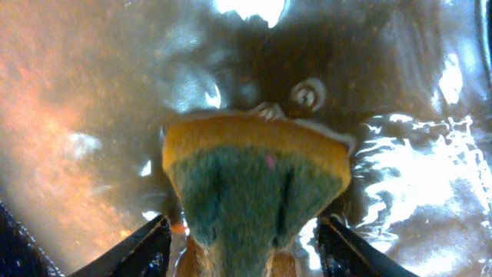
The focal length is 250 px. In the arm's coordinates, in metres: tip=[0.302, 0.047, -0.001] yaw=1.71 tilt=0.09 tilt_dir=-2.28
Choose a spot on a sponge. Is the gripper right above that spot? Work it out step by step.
Sponge: pixel (258, 177)
Spot straight below the gripper: (243, 229)
Offset right in the picture ≈ 0.005 m
Offset up in the picture ≈ 0.031 m
Picture right, in the arm's axes = (cos(yaw), sin(yaw)) = (cos(1.71), sin(1.71)) = (-0.139, 0.990)
Picture up, in the arm's axes = (-sin(yaw), cos(yaw)) = (-0.990, -0.139)
Move = offset right × picture right + offset up × picture up = 0.005 × (-0.139, 0.990) + 0.031 × (-0.990, -0.139) = (-0.031, 0.001) m
Goal = tip + move = (0.302, 0.047) + (-0.031, 0.001) = (0.271, 0.048) m
Length of the move = √((-0.031)² + 0.001²) = 0.031 m
Lined up (within 0.02 m)? 0.031 ≥ 0.02, so no
